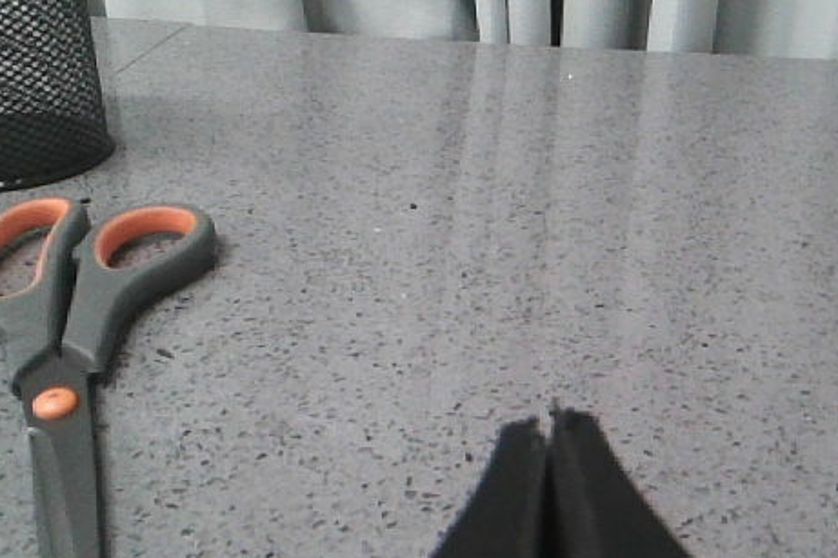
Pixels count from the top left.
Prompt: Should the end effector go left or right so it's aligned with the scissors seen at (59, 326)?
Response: left

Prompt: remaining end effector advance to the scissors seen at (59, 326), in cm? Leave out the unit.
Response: 13.9

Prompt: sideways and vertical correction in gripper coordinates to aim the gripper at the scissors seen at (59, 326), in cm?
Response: 14.2 left and 4.3 down

